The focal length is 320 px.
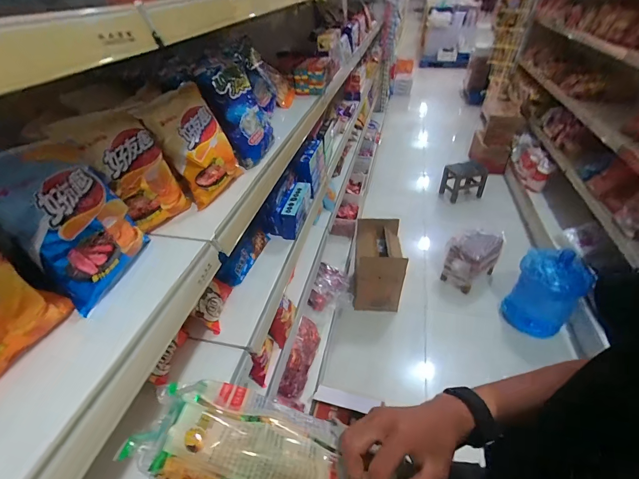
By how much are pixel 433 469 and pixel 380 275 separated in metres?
1.42

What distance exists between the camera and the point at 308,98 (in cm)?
121.4

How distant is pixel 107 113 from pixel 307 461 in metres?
0.61

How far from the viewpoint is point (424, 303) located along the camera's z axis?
6.353 ft

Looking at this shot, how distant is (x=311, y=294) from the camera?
1609 millimetres

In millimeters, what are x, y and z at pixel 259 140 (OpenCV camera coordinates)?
(-143, -235, 771)

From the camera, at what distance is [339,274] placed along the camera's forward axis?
1.71 metres

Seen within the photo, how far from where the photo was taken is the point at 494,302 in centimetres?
194.7

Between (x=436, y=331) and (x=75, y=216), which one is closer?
(x=75, y=216)

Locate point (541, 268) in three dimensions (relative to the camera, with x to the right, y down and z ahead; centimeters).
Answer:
(103.8, 13.6, 150.9)

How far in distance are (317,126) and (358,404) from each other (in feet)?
3.77

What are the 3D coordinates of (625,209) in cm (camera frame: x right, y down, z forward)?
(141.3, -13.9, 149.2)

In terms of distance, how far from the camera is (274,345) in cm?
114.4

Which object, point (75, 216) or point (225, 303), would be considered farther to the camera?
point (225, 303)

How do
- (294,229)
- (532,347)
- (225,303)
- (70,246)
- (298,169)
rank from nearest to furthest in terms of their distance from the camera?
(70,246)
(225,303)
(294,229)
(298,169)
(532,347)

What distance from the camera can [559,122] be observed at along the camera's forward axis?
2302 millimetres

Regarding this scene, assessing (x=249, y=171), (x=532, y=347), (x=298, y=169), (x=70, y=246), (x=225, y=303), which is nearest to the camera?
(x=70, y=246)

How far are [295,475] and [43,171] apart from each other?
1.581 feet

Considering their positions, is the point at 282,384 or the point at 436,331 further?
the point at 436,331

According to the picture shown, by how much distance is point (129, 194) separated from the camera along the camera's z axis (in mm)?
565

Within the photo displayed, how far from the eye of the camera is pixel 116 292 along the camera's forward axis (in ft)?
2.04

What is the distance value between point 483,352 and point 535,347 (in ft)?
0.95

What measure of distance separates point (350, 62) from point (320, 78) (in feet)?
3.86
